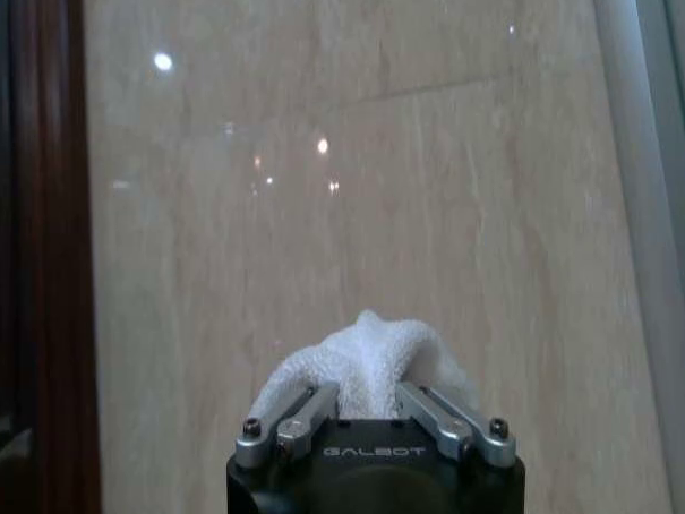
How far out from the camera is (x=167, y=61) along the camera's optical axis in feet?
1.08

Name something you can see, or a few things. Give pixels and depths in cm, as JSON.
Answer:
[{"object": "cloth", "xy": [369, 359], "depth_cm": 16.5}]

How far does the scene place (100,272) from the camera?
32.0 cm

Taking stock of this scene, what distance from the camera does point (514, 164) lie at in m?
0.29

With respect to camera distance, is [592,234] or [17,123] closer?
[592,234]

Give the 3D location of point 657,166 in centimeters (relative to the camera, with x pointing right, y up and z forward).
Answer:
(23.2, 5.0, 26.8)

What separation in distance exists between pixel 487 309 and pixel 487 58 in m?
0.15

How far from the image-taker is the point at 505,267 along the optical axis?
0.28 m

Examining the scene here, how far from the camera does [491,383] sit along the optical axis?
0.27 m

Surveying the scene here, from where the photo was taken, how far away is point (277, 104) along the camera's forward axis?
314 mm

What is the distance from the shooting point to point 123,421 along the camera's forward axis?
30.6 cm

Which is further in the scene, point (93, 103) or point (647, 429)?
point (93, 103)

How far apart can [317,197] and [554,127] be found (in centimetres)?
19.1

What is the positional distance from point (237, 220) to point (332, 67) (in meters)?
0.13

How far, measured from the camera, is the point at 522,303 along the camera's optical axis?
276 millimetres

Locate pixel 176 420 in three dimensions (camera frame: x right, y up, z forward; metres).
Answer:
(-0.138, -0.102, 0.300)

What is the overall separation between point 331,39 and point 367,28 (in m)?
0.03
